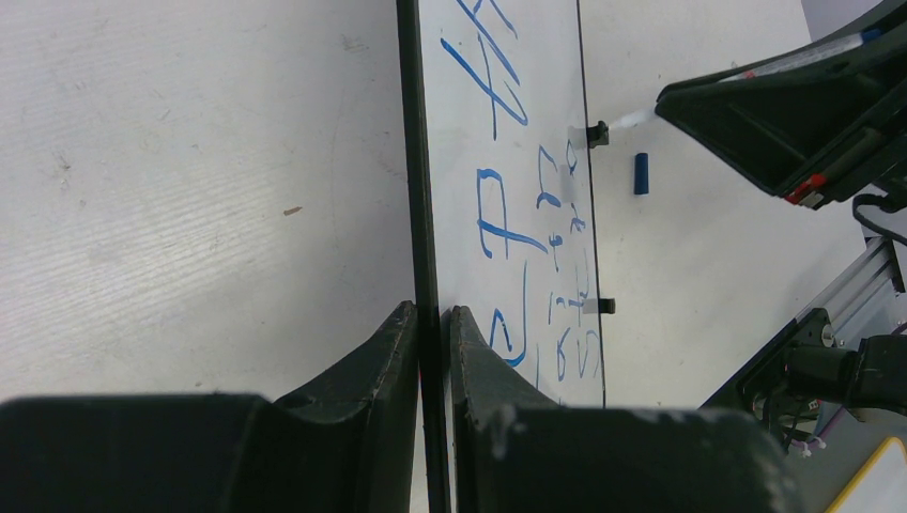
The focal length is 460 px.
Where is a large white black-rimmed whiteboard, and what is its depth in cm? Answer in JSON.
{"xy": [502, 56], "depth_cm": 20.8}
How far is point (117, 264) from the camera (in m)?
0.27
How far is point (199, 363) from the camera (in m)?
0.28
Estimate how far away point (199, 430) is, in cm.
3.2
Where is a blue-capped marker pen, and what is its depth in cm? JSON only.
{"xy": [848, 43], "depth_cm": 22.1}
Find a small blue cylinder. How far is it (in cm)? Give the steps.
Location: (641, 175)
Edges: (641, 153), (641, 195)
Size in pixels = 195 - 153 = 42 px
Physical size ≈ 4.1 cm
Depth = focal length × physical size / size in pixels = 460 × 4.1 / 42 = 44.9 cm
